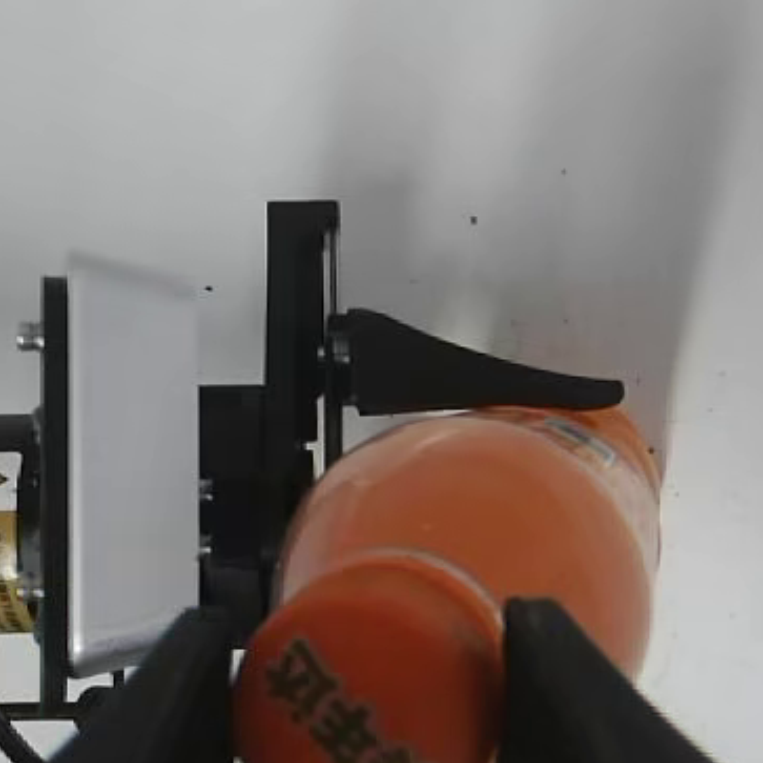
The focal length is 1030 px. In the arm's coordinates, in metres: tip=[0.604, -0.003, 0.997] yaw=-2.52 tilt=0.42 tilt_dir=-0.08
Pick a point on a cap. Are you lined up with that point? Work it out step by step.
Cap: pixel (366, 726)
Where the gripper would land: (371, 684)
Offset right in the picture ≈ 0.003 m
Offset up in the picture ≈ 0.001 m
Picture right, in the arm's axes = (cos(yaw), sin(yaw)) = (cos(-2.52), sin(-2.52)) = (-0.813, -0.582)
Picture up, in the arm's axes = (-sin(yaw), cos(yaw)) = (0.582, -0.813)
Move = offset right × picture right + offset up × picture up = 0.003 × (-0.813, -0.582) + 0.001 × (0.582, -0.813) = (-0.002, -0.003) m
Target = tip + move = (0.604, -0.003) + (-0.002, -0.003) = (0.602, -0.006) m
Distance to move = √((-0.002)² + (-0.003)²) = 0.004 m
Lined up (within 0.02 m)? 0.004 < 0.02, so yes
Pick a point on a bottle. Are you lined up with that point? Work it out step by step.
Bottle: pixel (545, 495)
Where the gripper would land: (371, 684)
Offset right in the picture ≈ 0.014 m
Offset up in the picture ≈ 0.017 m
Picture right, in the arm's axes = (cos(yaw), sin(yaw)) = (cos(-2.52), sin(-2.52)) = (-0.813, -0.582)
Picture up, in the arm's axes = (-sin(yaw), cos(yaw)) = (0.582, -0.813)
Move = offset right × picture right + offset up × picture up = 0.014 × (-0.813, -0.582) + 0.017 × (0.582, -0.813) = (-0.001, -0.022) m
Target = tip + move = (0.604, -0.003) + (-0.001, -0.022) = (0.603, -0.025) m
Distance to move = √((-0.001)² + (-0.022)²) = 0.022 m
Lined up (within 0.02 m)? 0.022 ≥ 0.02, so no
